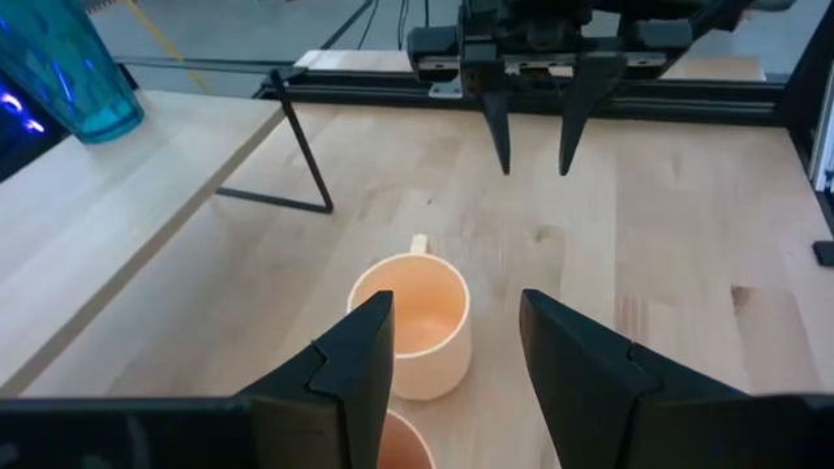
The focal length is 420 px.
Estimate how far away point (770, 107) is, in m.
0.49
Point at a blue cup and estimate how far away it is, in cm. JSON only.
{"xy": [56, 59], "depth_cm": 33.4}
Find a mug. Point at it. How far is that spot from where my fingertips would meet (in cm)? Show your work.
Where the fingertips would meet: pixel (459, 312), depth ≈ 11.0 cm
Mug: pixel (426, 284), depth ≈ 33.3 cm
Ahead = object depth - fingertip depth = 33.3 - 11.0 = 22.3 cm
Right of the fingertips ≈ -0.5 cm
Down from the fingertips ≈ 1.7 cm
Straight-line distance = sqrt(ahead^2 + right^2 + down^2) = sqrt(22.3^2 + (-0.5)^2 + 1.7^2) = 22.4 cm
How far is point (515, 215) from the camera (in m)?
0.46
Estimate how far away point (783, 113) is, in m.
0.48
